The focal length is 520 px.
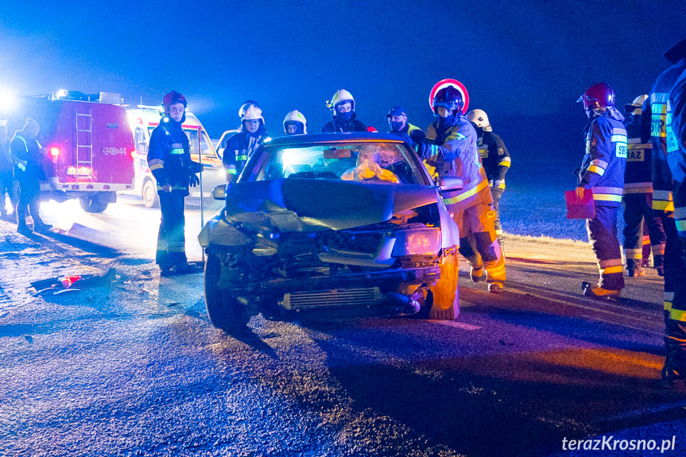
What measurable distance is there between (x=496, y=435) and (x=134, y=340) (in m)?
2.72

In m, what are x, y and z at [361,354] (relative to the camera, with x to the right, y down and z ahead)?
(0.12, 0.83, 3.45)

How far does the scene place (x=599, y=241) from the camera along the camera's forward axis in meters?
5.03

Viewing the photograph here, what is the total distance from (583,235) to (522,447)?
8.84 m

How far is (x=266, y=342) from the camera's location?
3.77 metres

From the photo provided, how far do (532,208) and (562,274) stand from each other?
9917 millimetres

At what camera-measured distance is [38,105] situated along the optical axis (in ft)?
40.6

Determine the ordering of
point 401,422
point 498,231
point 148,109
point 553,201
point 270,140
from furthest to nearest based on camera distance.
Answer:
1. point 553,201
2. point 148,109
3. point 498,231
4. point 270,140
5. point 401,422

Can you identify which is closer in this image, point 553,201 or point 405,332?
point 405,332

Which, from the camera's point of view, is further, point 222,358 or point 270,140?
point 270,140

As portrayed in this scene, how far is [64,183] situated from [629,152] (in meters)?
11.5

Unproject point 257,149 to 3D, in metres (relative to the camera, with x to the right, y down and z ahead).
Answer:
(-0.79, -0.72, 4.80)

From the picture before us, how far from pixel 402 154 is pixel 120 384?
2928 mm

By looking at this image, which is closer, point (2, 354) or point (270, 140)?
point (2, 354)

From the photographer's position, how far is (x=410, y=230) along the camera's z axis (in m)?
3.39

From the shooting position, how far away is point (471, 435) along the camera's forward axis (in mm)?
2312

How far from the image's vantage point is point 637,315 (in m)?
4.40

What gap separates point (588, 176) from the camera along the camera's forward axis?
5000 millimetres

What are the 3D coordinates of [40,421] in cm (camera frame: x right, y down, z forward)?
(-149, 95, 257)

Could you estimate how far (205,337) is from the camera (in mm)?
3898

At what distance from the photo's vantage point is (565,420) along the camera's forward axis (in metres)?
2.44

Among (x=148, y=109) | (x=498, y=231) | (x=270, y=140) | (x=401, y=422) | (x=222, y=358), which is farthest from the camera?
(x=148, y=109)

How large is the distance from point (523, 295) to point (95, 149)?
10848mm
